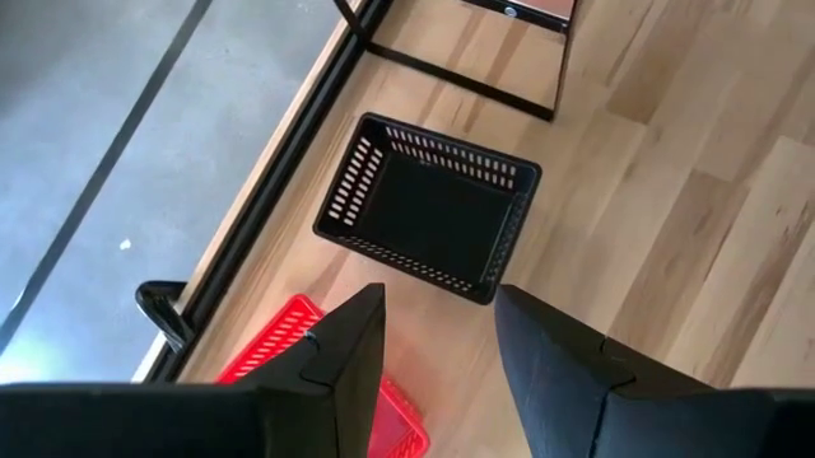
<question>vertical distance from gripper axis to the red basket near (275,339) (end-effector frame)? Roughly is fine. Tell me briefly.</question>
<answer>Target offset 6 inches down.</answer>
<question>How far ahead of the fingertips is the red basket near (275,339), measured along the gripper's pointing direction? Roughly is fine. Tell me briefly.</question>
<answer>That'd be 8 inches.</answer>
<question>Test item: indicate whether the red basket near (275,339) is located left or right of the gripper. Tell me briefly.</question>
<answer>I'd say left.</answer>
